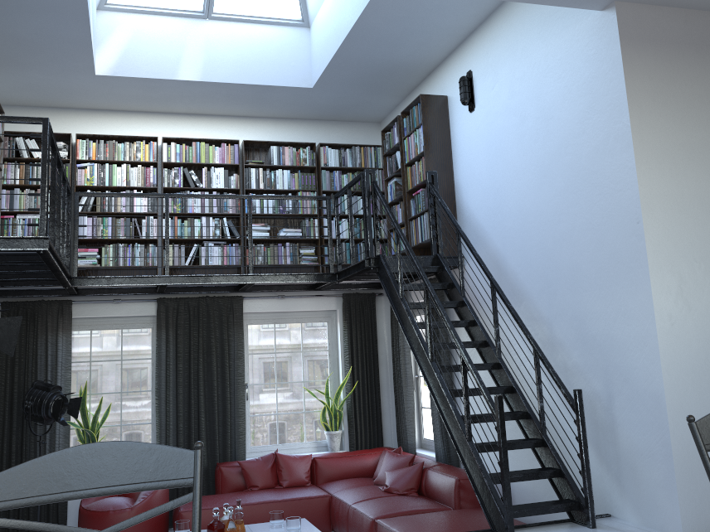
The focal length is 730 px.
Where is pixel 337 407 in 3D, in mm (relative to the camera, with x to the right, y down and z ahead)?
(-202, 1591, 8419)

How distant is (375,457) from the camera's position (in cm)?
817

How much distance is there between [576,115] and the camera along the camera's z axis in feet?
16.9

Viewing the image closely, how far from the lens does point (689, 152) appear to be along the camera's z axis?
186 inches

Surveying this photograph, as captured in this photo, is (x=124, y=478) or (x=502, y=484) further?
(x=502, y=484)

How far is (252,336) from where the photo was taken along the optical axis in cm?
849

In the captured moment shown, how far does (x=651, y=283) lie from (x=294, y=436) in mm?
5054

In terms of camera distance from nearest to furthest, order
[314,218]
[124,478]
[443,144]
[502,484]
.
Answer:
1. [124,478]
2. [502,484]
3. [443,144]
4. [314,218]

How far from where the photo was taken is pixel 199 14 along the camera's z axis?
7544mm

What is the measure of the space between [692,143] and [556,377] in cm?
177

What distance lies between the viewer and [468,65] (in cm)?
677

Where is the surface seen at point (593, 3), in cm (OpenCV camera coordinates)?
(157, -172, 474)

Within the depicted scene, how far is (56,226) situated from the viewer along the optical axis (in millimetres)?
5969

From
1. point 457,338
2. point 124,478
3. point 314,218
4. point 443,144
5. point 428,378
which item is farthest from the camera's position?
point 314,218

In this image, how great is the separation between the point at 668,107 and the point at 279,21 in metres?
4.49

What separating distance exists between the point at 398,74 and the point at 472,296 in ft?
8.19

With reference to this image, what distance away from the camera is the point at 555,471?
495 centimetres

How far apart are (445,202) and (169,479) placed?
5796mm

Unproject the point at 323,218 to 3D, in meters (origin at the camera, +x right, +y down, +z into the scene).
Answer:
(-0.33, -0.51, 7.82)

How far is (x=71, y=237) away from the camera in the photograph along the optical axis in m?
7.92

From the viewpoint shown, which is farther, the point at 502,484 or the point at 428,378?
the point at 428,378

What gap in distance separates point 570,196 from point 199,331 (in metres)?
4.45
